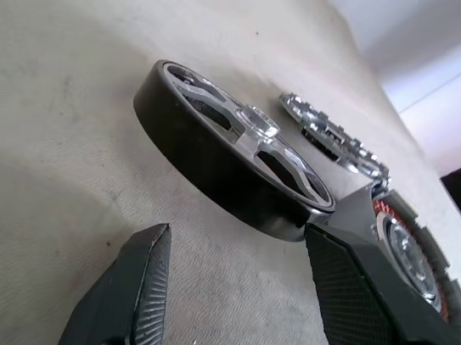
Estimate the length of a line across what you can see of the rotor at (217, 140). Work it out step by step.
Real size ≈ 7.6 cm
Opposite edges: (143, 83), (318, 219)
Size in the image = √((318 - 143)² + (219 - 83)²) = 222 px
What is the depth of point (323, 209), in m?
0.119
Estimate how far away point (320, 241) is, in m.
0.101
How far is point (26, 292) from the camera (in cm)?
7.6
